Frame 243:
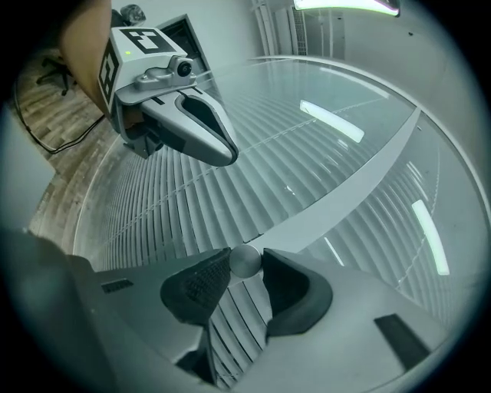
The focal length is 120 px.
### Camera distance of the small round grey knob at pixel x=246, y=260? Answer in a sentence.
The camera sees the small round grey knob at pixel x=246, y=260 at a depth of 100 millimetres.

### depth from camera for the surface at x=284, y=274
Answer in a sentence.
The camera is separated from the surface at x=284, y=274 by 67 millimetres.

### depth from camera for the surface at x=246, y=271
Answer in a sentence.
The depth at the surface at x=246, y=271 is 97 millimetres.

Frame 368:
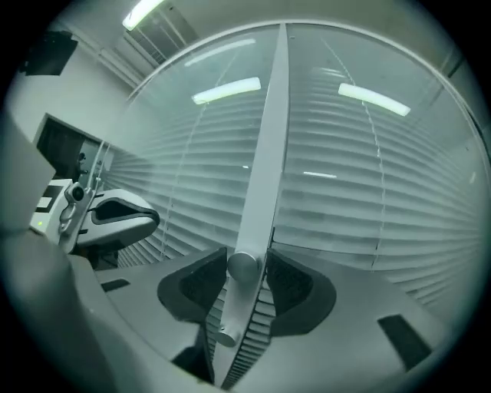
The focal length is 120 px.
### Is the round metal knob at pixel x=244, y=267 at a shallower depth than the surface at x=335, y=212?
Yes.

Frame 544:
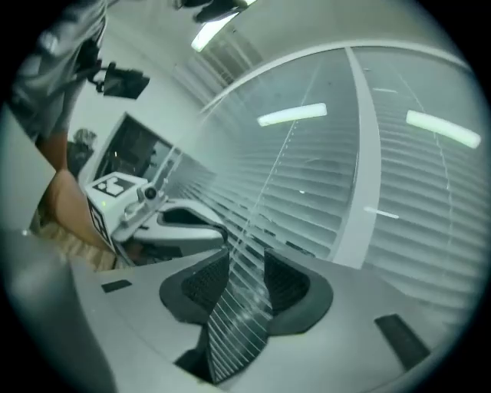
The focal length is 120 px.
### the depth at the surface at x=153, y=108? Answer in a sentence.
In camera coordinates, the surface at x=153, y=108 has a depth of 2185 millimetres.

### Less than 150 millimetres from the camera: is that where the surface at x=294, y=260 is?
Yes.

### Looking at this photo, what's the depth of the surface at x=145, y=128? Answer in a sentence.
The surface at x=145, y=128 is at a depth of 2173 millimetres.

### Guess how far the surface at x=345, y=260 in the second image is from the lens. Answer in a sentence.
Relative to the camera, the surface at x=345, y=260 in the second image sits at a depth of 134 millimetres.

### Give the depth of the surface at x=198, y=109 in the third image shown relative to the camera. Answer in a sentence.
The camera's distance to the surface at x=198, y=109 in the third image shown comes out to 2735 millimetres.

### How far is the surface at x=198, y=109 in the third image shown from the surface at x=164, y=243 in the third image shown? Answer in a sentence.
The segment joining the surface at x=198, y=109 in the third image shown and the surface at x=164, y=243 in the third image shown has a length of 3835 millimetres.

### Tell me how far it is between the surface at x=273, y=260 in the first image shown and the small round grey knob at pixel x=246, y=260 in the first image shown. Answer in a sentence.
The actual distance between the surface at x=273, y=260 in the first image shown and the small round grey knob at pixel x=246, y=260 in the first image shown is close to 30 millimetres.

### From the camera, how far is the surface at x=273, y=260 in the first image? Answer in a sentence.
The surface at x=273, y=260 in the first image sits 81 millimetres from the camera.

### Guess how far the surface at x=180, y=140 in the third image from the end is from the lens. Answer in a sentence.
Measured from the camera, the surface at x=180, y=140 in the third image from the end is 95 millimetres away.

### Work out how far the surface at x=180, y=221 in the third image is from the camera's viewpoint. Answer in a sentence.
The distance between the lens and the surface at x=180, y=221 in the third image is 154 millimetres.

